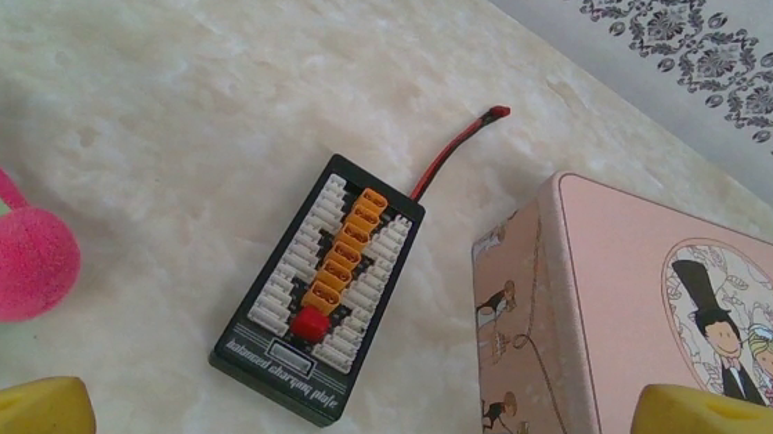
1. What's the z-distance of the pink tin at pixel (611, 295) from the camera, in inches?
10.5
2. Before I do anything, I need to know how wide the connector board at pixel (295, 340) is. [inches]
2.6
